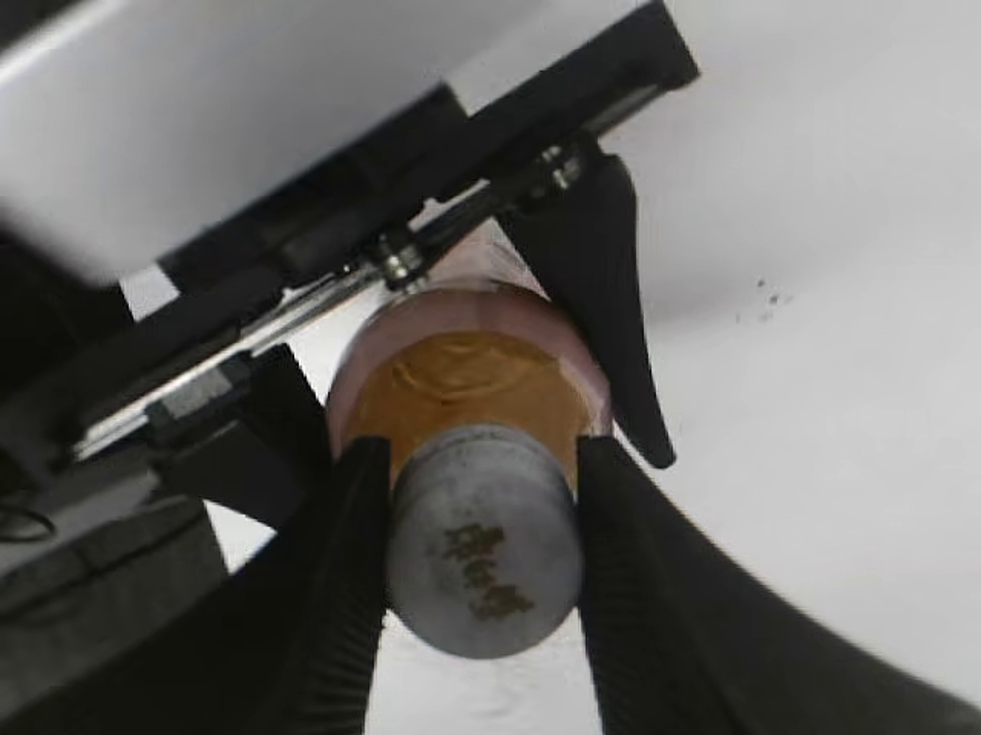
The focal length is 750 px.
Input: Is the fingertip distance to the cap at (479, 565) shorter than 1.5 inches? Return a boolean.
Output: true
